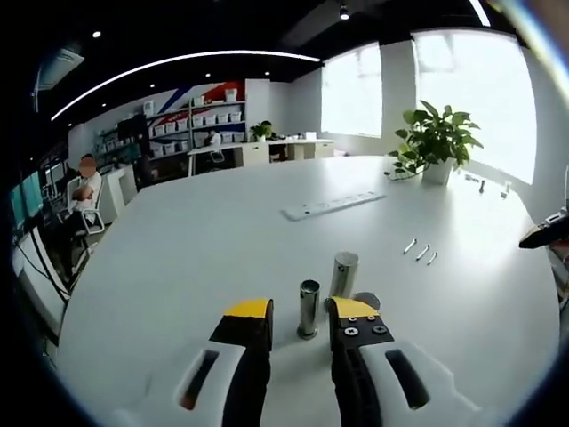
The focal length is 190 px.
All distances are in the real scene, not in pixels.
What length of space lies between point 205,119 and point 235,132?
0.900m

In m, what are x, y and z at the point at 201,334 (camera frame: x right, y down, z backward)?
(-0.089, 0.111, -0.133)

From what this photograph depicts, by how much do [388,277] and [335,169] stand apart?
62.8 centimetres

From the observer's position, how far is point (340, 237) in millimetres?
291

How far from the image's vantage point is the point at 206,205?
41.8cm

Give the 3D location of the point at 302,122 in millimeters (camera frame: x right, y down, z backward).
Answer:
(171, -2510, -4597)

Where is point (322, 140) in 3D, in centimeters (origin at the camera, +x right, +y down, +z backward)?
(45.4, -131.6, -309.3)

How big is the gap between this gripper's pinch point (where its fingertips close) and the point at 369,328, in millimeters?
53

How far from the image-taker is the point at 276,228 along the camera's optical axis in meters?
0.321

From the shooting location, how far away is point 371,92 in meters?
2.577

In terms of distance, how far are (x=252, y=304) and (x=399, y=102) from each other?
118.62 inches

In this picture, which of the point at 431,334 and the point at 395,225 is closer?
the point at 431,334

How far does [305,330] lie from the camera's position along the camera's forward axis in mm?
139

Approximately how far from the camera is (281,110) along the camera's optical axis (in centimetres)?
484.9

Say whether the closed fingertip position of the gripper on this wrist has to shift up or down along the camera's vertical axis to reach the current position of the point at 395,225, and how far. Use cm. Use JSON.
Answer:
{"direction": "up", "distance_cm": 4.1}

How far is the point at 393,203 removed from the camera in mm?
425

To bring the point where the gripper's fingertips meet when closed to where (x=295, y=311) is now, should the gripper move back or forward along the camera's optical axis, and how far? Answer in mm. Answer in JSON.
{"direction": "forward", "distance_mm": 53}

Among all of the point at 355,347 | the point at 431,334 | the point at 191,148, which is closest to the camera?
the point at 355,347

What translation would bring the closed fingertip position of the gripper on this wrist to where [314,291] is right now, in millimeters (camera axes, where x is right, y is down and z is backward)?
(9, -8, -4)

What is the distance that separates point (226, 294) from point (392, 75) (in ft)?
10.532

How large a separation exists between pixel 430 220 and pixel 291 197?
0.338m

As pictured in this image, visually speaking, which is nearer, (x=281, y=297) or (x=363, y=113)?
(x=281, y=297)

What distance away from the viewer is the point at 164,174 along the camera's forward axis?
3.941 meters

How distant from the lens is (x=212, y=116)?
158.47 inches

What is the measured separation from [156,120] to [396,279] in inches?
222.35

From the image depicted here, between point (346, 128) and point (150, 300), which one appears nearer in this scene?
point (150, 300)

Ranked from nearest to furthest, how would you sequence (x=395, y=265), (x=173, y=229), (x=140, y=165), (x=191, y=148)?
1. (x=395, y=265)
2. (x=173, y=229)
3. (x=140, y=165)
4. (x=191, y=148)
